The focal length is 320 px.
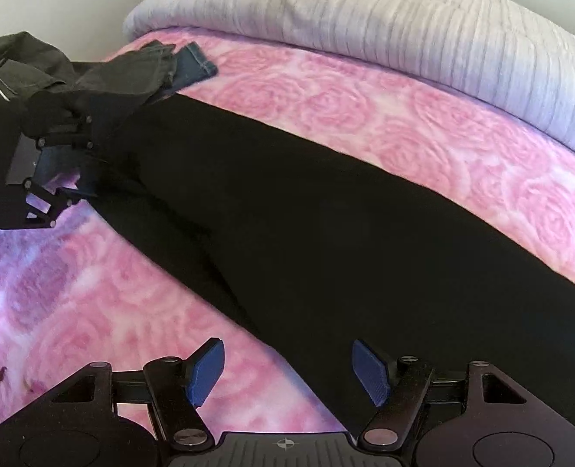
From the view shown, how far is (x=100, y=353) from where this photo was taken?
0.688 feet

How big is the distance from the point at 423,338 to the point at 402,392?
13.9 cm

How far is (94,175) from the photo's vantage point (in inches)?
12.20

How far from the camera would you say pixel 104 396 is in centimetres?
6.3

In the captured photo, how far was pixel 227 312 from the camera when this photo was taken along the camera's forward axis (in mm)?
230

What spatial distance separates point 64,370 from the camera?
197mm

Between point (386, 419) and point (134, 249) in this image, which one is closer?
point (386, 419)

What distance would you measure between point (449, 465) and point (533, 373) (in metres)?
0.202

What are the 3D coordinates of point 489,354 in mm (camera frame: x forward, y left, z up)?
(178, -138, -79)

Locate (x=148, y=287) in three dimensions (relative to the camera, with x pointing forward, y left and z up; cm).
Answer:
(24.6, 11.4, -4.2)

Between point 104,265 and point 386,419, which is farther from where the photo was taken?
point 104,265

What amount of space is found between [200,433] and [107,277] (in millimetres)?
243

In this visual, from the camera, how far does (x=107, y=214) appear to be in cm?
29.1

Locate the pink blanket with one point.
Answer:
(438,139)

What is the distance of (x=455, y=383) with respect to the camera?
0.249 ft

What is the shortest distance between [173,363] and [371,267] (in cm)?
18.9

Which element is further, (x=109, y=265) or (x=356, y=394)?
(x=109, y=265)

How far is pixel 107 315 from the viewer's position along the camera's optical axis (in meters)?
0.231
